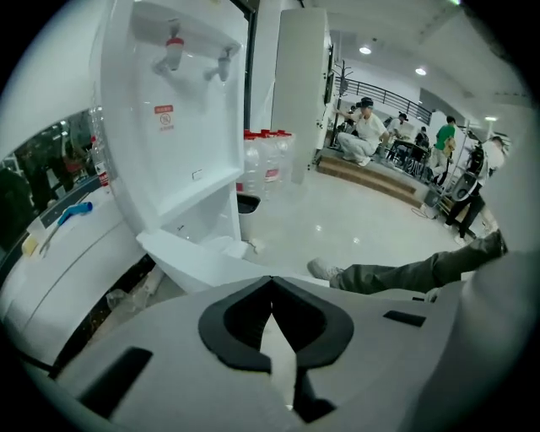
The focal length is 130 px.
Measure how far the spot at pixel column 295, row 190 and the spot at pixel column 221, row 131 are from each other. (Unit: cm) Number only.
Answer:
101.3
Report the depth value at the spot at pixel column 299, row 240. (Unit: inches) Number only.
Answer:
28.2
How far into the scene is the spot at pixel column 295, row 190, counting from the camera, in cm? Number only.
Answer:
120.9
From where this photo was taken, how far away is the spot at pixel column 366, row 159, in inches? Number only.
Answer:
63.3
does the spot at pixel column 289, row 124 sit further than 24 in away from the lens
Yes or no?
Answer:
Yes
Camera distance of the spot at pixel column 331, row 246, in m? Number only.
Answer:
0.707
